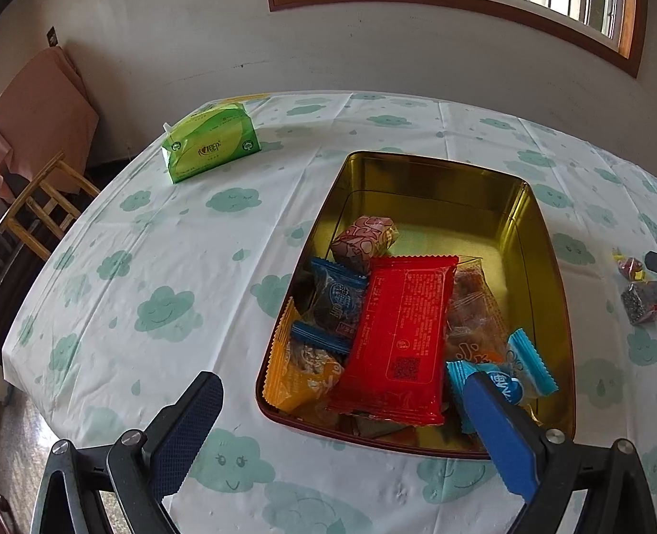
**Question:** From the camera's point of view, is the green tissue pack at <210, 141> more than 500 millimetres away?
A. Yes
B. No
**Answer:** B

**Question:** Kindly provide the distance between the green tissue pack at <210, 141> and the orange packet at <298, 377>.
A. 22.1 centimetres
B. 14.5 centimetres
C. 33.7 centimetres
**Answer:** C

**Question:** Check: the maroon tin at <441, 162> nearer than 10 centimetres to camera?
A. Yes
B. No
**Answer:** B

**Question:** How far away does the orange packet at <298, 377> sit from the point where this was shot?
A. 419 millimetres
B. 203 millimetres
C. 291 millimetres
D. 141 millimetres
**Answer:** D

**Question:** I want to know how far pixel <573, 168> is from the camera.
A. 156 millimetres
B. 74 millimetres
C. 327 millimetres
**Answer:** C

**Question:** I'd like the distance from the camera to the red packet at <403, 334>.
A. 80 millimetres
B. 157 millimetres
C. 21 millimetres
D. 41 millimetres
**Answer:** B

